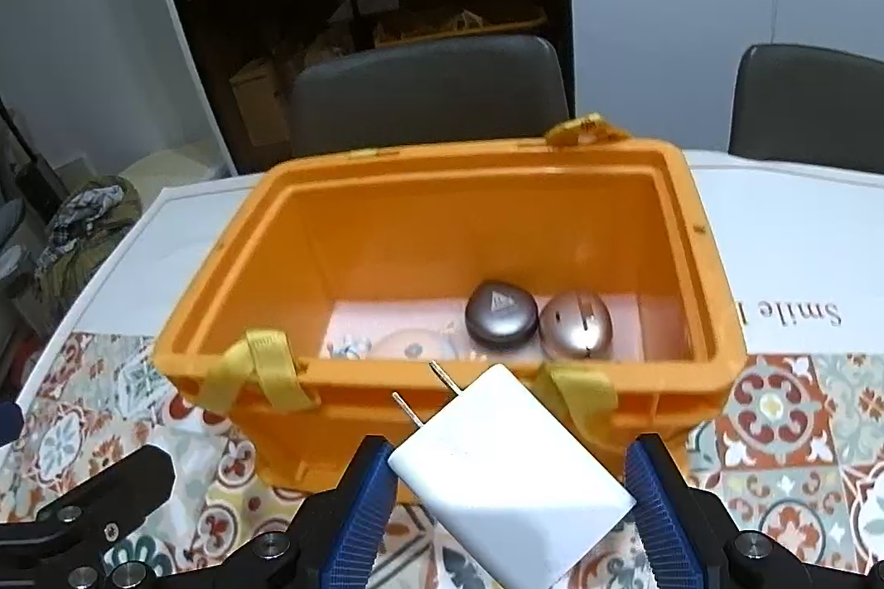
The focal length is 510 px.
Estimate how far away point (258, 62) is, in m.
1.07
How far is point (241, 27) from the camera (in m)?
1.02
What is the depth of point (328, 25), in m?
1.16
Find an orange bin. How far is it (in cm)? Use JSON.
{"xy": [403, 223], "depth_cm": 36.2}
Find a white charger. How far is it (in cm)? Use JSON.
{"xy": [519, 492], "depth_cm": 10.3}
